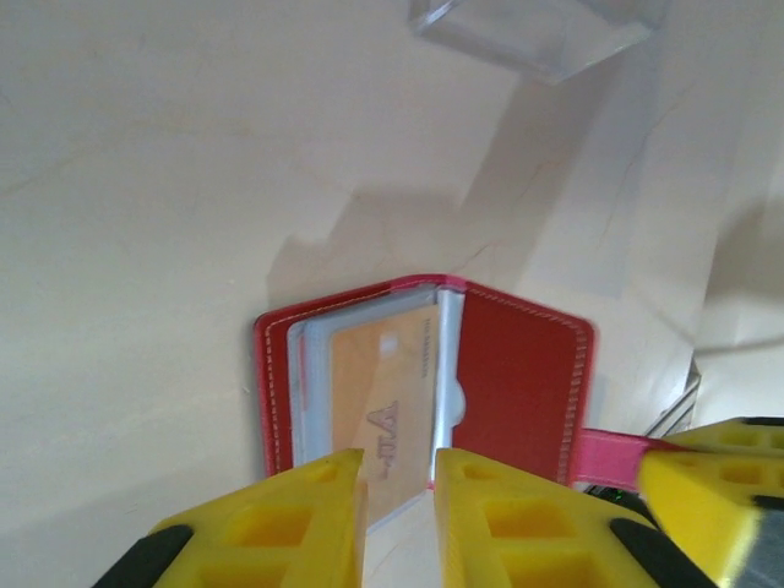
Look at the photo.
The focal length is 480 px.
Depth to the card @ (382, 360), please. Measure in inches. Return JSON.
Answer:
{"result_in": 6.9}
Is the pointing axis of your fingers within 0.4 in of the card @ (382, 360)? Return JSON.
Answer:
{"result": false}
